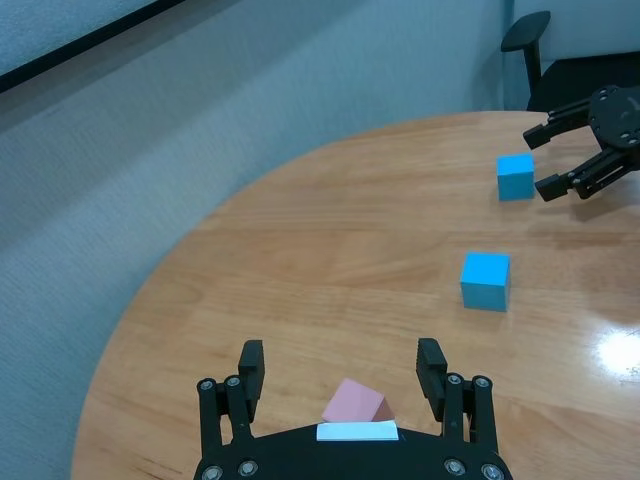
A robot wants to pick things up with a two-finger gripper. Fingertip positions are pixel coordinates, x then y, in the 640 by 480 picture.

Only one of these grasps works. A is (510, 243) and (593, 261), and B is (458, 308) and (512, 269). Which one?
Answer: B

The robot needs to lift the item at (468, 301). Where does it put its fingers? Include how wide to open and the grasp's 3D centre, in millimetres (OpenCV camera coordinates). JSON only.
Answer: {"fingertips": [[452, 284], [526, 292]], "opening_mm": 52, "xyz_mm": [131, 34, 297]}

